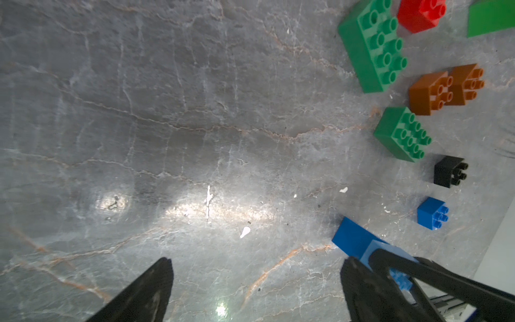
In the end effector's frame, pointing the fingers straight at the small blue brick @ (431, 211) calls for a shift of 25.8 centimeters to the right and 9.0 centimeters down.
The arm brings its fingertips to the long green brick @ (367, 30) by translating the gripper 8.4 centimeters to the right, 11.0 centimeters up and 9.9 centimeters forward.
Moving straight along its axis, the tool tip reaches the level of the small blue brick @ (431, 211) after 14.1 centimeters.
